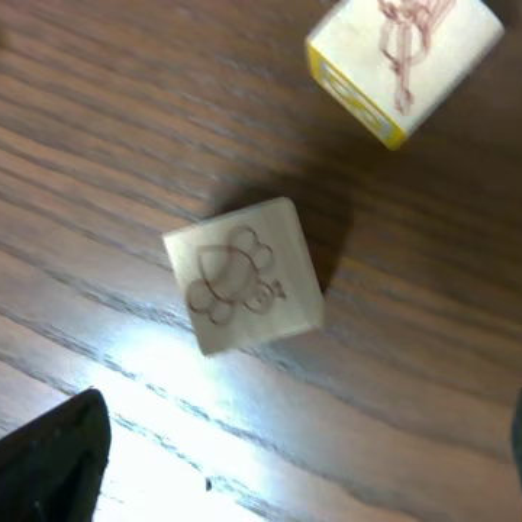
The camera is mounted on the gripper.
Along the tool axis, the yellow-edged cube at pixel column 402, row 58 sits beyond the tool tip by 4 centimetres.
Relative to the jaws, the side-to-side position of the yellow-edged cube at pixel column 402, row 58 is 2 centimetres to the right.
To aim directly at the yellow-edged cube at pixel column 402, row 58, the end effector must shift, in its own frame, up.
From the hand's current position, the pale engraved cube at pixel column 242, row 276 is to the left.
